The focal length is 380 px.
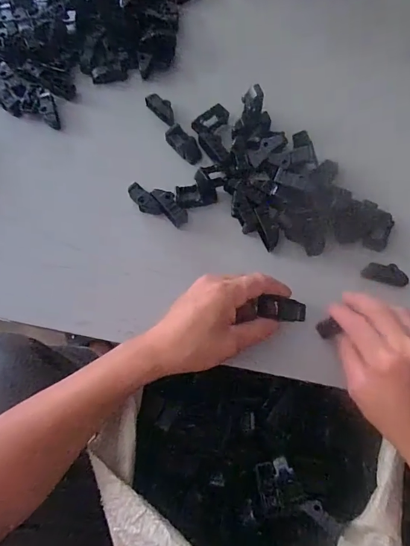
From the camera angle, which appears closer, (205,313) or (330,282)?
(205,313)

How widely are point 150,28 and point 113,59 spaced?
64 millimetres

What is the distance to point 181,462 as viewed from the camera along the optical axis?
0.399m

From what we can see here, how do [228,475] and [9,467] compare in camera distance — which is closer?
[9,467]

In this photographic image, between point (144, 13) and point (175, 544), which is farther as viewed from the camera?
point (144, 13)

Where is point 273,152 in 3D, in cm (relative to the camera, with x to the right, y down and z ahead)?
(7.9, -13.8, 43.3)

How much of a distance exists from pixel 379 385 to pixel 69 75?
50.2cm

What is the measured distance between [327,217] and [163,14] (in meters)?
0.354

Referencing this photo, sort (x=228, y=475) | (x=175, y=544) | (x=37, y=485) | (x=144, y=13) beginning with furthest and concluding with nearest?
(x=144, y=13), (x=228, y=475), (x=37, y=485), (x=175, y=544)

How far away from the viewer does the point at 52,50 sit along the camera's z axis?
48.0cm

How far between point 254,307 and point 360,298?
111 mm

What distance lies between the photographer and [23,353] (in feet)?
1.430

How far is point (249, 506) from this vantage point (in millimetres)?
388

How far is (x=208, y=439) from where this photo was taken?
409mm

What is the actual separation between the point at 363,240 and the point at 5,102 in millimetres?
460

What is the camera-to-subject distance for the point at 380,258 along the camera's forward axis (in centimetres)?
42.9

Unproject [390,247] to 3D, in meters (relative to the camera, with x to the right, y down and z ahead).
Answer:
(0.213, -0.029, 0.434)

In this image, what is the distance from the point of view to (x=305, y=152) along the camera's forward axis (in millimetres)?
428

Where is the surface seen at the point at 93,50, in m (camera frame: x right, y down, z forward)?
(-0.144, -0.286, 0.484)

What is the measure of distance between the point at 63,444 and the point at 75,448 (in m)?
0.017

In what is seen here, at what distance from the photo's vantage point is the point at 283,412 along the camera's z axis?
41.3 cm

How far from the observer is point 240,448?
1.338 feet

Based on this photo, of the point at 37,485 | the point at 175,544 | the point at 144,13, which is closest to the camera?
the point at 175,544
